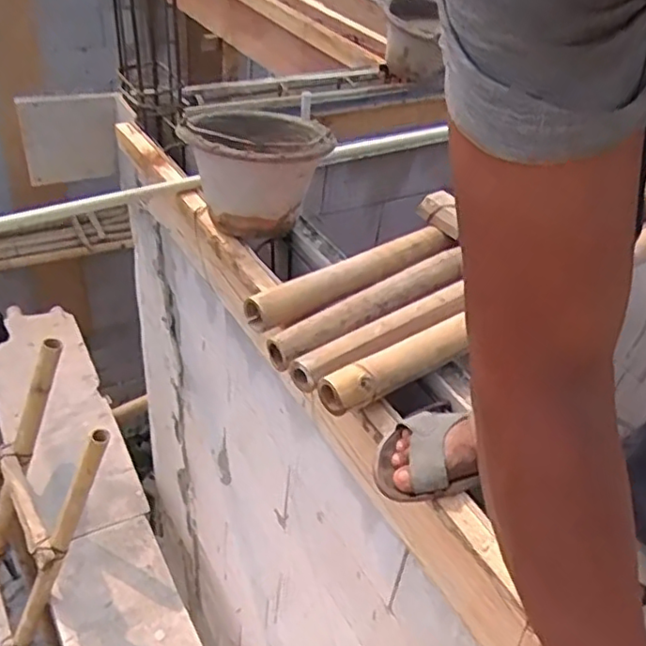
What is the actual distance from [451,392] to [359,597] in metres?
0.484

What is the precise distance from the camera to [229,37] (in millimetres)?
2480

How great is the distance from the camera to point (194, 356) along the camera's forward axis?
1.592m

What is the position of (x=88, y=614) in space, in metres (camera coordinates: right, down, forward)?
(-0.747, 0.929, 2.017)

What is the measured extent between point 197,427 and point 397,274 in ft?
3.388

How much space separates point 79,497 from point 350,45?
5.256ft

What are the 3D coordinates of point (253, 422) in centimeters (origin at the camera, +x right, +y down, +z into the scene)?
(-14.8, 21.5, 135.7)

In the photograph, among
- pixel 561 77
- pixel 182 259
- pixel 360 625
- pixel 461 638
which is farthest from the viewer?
pixel 182 259

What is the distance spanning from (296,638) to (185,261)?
93.5 cm

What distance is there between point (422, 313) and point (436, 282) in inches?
3.11

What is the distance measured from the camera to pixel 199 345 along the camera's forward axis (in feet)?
4.990

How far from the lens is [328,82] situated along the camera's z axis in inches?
70.95

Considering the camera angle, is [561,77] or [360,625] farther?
[360,625]

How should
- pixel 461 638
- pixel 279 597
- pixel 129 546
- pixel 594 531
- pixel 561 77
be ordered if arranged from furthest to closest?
pixel 129 546
pixel 279 597
pixel 461 638
pixel 594 531
pixel 561 77

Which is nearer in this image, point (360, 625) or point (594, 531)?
point (594, 531)

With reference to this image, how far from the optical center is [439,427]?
0.742 metres

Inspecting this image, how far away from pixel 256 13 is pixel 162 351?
1391 mm

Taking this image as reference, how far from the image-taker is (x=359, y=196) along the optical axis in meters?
1.995

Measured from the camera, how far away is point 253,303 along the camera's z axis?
0.874 meters

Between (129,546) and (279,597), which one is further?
(129,546)

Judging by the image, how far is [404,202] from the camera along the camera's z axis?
2046 millimetres

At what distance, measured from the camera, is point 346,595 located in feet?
3.889

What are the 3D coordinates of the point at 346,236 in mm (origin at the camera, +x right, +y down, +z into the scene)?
(76, -275, 2000)
